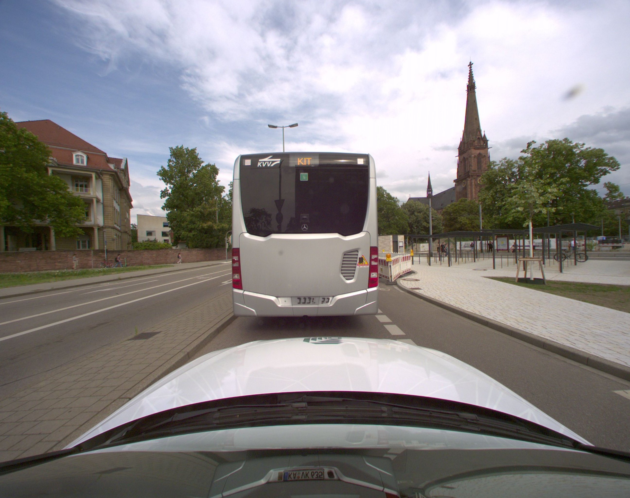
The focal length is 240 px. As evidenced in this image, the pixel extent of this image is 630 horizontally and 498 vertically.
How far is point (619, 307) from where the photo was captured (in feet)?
18.5

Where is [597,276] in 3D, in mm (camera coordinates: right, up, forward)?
(12862, -1334, 10911)

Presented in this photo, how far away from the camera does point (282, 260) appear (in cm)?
394

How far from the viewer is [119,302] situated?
8070mm

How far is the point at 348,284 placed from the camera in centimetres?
393

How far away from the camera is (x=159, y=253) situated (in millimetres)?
34287

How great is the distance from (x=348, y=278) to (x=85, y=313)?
306 inches

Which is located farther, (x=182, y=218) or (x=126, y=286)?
(x=182, y=218)

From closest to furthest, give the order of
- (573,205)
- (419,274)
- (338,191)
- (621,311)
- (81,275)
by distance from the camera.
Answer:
(338,191) < (621,311) < (419,274) < (81,275) < (573,205)

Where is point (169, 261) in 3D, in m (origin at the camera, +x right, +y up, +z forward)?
(-22.58, -2.08, 35.52)

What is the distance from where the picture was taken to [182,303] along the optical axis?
7.16 m

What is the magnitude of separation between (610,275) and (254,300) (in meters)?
16.5

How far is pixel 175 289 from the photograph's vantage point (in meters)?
10.7

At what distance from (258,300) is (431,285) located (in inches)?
284

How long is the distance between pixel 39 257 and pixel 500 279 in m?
42.0

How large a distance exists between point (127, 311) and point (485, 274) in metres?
15.8

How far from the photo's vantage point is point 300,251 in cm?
391

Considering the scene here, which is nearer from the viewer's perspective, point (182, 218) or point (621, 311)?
point (621, 311)

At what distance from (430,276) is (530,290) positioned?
411 centimetres

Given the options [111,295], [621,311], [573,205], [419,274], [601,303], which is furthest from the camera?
[573,205]

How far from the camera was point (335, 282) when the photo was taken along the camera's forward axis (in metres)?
3.93

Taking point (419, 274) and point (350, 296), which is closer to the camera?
point (350, 296)

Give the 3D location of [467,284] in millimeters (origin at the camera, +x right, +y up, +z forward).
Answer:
(5744, -1402, 9161)
